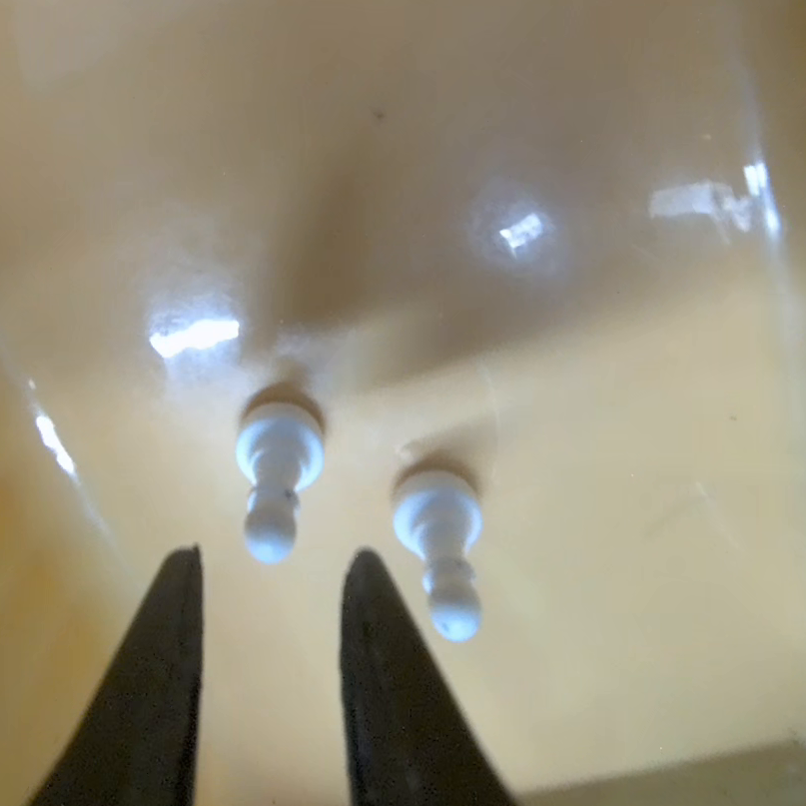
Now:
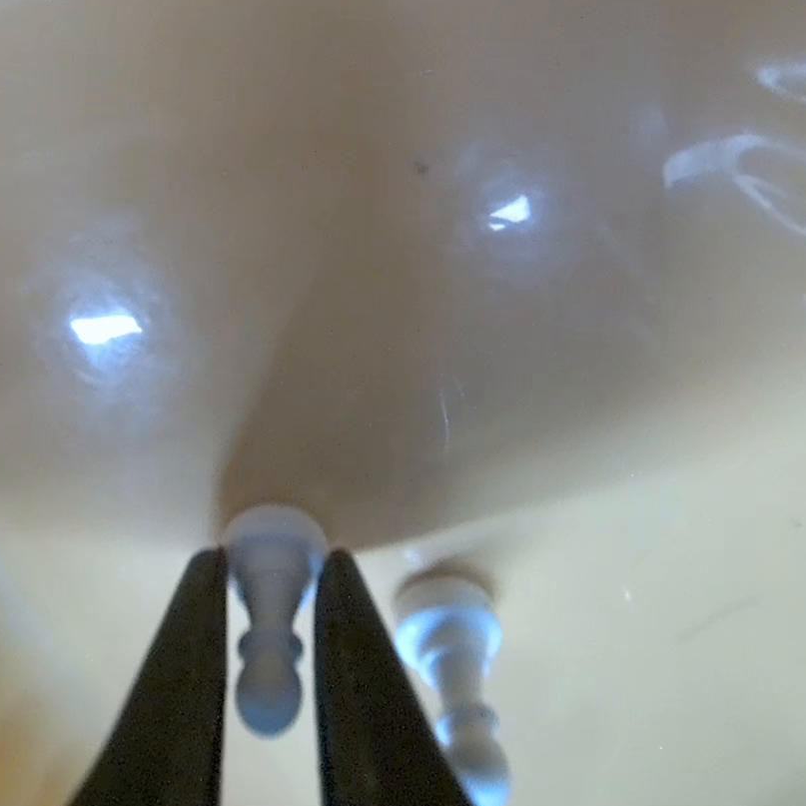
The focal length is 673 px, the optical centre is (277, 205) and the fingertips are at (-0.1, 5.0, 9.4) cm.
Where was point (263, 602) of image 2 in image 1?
[274, 468]
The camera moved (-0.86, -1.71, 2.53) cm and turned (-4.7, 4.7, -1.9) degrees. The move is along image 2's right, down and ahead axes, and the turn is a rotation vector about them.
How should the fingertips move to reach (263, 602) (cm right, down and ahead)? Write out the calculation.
Same point in image 1: (274, 468)
Lens distortion: small
With the camera's turn undone = (274, 468) rotated by (4.7, -4.7, 1.9) degrees = (212, 406)
Shift in y = 406 - 602 = -196 px
Pixels from centre = 406 - 205 = 201 px
Depth = (focal length * move down - pixels from centre * move ahead) / shift = (673 * (-1.71) - 201 * 2.53) / (-196) = (-1150.83 - 508.53) / (-196) = -1659.36 / (-196) = 8.5 cm
Right of the camera ≈ -0.2 cm
Down from the camera ≈ 4.7 cm
Offset = (right, down, depth) - fingertips = (-0.2, 4.7, 8.5) - (-0.1, 5.0, 9.4) = (-0.1, -0.3, -0.9) cm
Between the fingers? yes
